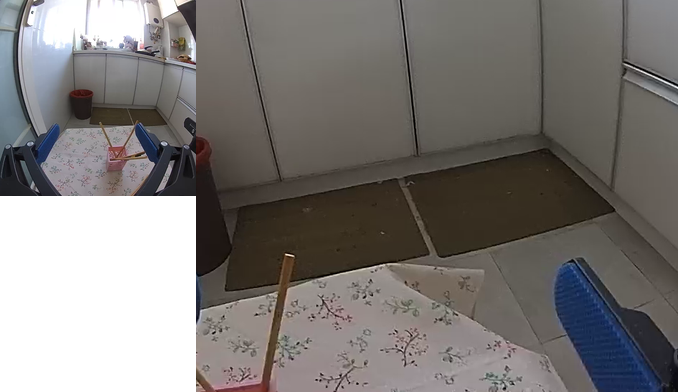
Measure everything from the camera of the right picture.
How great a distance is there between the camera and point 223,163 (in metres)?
1.146

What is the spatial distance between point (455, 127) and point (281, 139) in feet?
1.639

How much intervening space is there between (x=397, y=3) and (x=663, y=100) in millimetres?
689

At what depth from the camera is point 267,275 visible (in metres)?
1.000

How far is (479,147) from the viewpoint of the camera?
1355mm

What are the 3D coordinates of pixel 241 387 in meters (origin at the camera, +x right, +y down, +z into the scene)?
(-0.163, 0.173, 0.335)

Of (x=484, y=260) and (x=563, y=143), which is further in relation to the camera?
(x=563, y=143)

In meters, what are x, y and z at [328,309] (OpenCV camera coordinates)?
(-0.133, 0.145, 0.536)

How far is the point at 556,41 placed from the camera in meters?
1.132

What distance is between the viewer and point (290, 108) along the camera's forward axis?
1.119 m

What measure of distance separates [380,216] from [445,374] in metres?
0.757

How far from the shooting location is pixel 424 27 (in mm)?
1106

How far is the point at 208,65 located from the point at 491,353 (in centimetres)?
97.4

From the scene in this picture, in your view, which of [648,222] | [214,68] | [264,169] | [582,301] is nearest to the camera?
[582,301]

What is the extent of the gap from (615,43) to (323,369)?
0.857 m

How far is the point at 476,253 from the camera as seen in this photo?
104.2 cm

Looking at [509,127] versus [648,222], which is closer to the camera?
[648,222]

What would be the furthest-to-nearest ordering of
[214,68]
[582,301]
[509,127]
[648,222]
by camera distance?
[509,127], [214,68], [648,222], [582,301]

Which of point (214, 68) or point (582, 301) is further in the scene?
point (214, 68)

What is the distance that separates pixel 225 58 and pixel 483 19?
69.8 centimetres

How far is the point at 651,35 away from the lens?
763 mm

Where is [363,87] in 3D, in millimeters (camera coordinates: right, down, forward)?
(-195, -290, 1146)

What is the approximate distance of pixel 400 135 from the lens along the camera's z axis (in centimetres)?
125.1
